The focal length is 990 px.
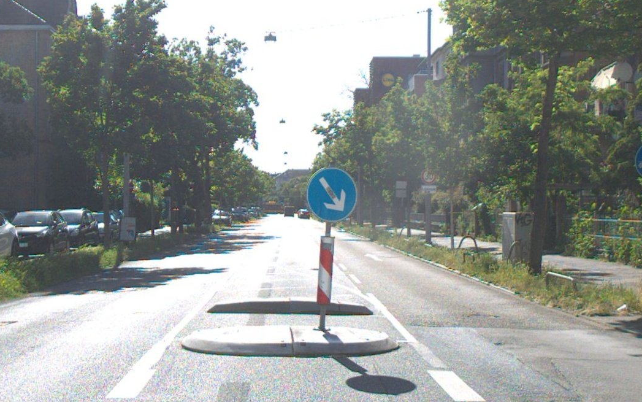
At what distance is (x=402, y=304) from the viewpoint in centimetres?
1717

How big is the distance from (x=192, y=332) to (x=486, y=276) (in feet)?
43.2

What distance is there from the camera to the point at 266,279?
73.1ft

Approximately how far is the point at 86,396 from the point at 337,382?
2217 mm

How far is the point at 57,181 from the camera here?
217ft

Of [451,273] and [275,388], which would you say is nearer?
[275,388]

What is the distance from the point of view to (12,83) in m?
55.3

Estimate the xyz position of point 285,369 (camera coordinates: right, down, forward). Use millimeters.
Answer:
(-343, 1540, 9515)

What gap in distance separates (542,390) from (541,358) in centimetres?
196

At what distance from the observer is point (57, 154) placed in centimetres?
6931

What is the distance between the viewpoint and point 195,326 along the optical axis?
13010mm

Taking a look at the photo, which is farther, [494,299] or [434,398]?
[494,299]

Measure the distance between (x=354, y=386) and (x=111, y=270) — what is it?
65.0ft

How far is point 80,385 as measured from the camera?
8.72 m

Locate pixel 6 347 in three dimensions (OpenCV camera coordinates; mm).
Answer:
(-3569, 1589, 11079)

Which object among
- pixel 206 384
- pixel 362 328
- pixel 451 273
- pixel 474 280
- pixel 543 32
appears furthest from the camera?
pixel 451 273

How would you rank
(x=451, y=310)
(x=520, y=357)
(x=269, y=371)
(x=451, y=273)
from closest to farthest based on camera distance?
(x=269, y=371), (x=520, y=357), (x=451, y=310), (x=451, y=273)

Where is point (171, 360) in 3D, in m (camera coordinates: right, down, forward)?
(-1.55, 1.58, 10.25)

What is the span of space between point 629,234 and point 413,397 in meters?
22.4

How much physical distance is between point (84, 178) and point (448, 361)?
62.6 m

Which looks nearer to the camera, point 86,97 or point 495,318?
point 495,318

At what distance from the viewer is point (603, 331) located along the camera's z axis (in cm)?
1350

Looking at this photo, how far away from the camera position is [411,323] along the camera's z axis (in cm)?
1398
